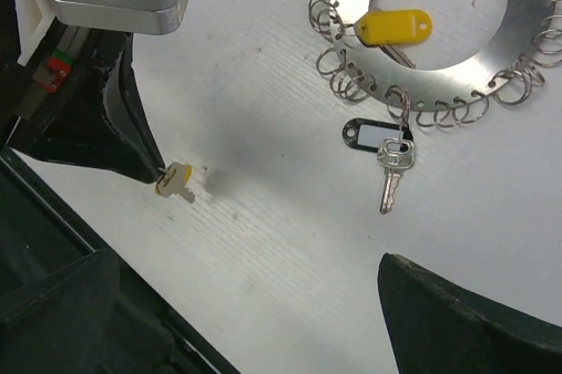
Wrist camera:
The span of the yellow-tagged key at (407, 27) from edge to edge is 1 in.
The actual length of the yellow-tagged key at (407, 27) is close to 2 in.
